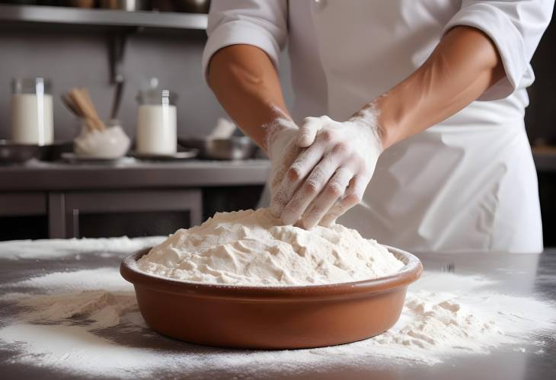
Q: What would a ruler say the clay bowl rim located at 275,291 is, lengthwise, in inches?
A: roughly 13.9 in
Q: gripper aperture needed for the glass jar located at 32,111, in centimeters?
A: roughly 10.6 cm
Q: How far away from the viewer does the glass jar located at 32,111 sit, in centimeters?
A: roughly 277.1 cm
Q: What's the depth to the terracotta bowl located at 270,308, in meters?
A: roughly 1.295 m
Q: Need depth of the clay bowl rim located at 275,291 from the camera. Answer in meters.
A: roughly 1.281 m
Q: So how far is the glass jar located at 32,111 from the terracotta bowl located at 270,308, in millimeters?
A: roughly 1639 mm
